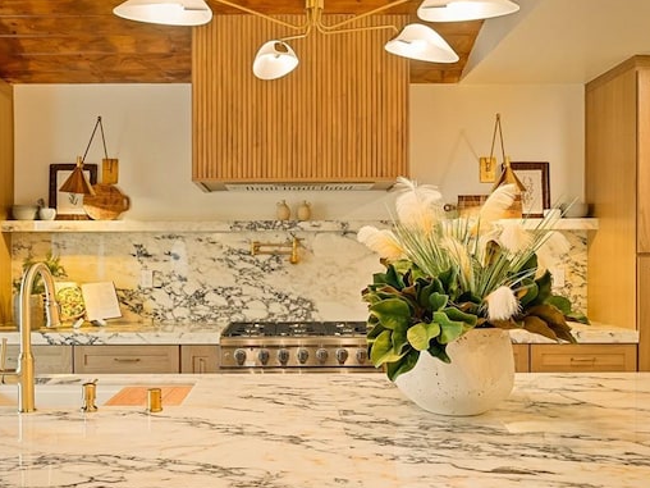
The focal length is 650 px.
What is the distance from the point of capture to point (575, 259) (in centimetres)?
411

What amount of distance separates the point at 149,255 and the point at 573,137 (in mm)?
2750

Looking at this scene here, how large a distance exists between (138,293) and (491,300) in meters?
3.04

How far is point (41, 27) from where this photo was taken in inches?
139

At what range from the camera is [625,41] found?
326 centimetres

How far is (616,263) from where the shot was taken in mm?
3719

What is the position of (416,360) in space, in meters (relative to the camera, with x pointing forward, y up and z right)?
(1.43, -0.26, 0.20)

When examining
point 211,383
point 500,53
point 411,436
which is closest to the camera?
point 411,436

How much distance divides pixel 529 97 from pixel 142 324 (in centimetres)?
277

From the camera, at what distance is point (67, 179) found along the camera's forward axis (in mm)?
3878

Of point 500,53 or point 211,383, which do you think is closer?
point 211,383

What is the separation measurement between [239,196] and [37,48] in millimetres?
1444

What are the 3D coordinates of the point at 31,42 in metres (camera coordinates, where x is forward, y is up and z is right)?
(3.63, 1.14, -1.67)

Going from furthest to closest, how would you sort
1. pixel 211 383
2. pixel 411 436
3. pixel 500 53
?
pixel 500 53, pixel 211 383, pixel 411 436

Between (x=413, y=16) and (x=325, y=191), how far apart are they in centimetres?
113

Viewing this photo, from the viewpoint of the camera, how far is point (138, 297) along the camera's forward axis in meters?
4.00

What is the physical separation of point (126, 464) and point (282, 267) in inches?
114

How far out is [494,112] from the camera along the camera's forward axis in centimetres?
413

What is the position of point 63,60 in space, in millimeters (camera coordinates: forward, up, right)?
(3809, 1090, -1558)

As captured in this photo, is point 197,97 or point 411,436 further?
point 197,97

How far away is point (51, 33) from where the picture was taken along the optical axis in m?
3.57

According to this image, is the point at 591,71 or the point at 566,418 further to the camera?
the point at 591,71

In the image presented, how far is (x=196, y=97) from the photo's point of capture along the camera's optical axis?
351 centimetres
